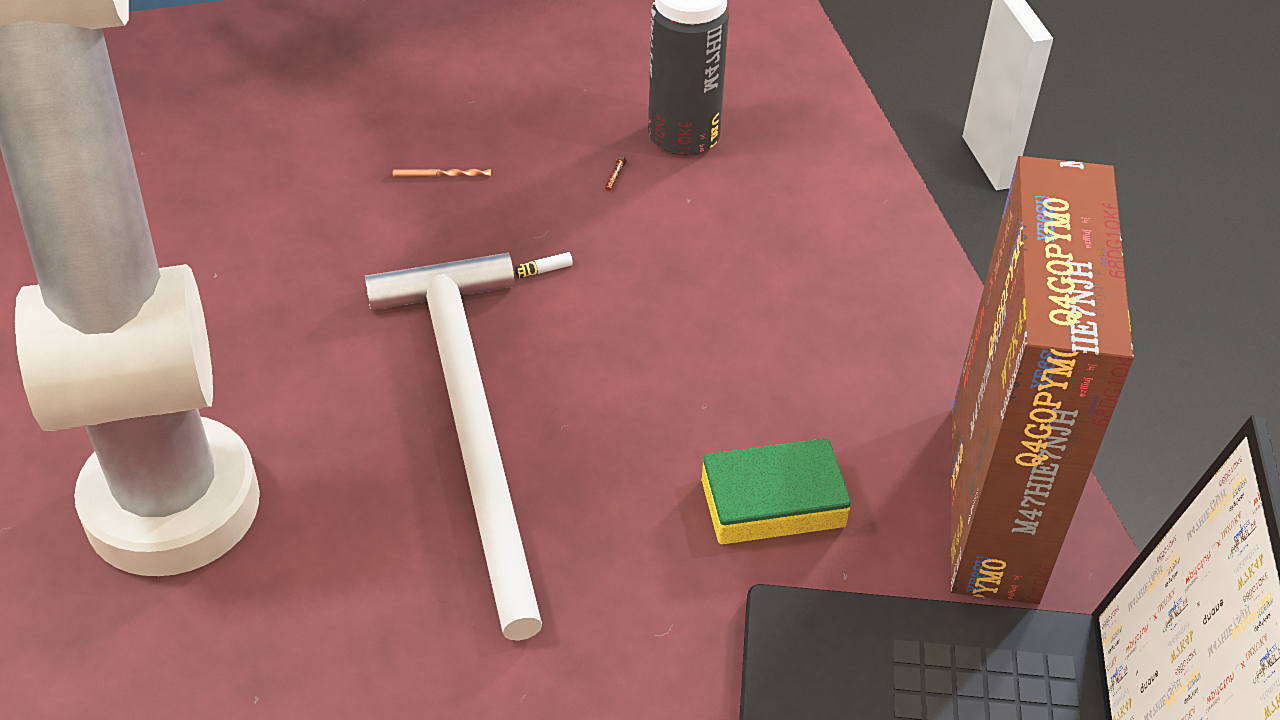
Which is further off, the bolt @ <616, 171> or pixel <749, 519>? bolt @ <616, 171>
Is pixel <864, 338> more distant from the camera than 68 cm? Yes.
For my depth test, please say which of the hammer @ <472, 417> and pixel <1129, 657> is the farther object. hammer @ <472, 417>
Quick one: depth of pixel <1079, 323> in centimeters? Number only. 81.7
Tell me by how much pixel <982, 265> is farther from the camera than the battery @ <543, 265>. Answer in centimeters. Number only. 138.2
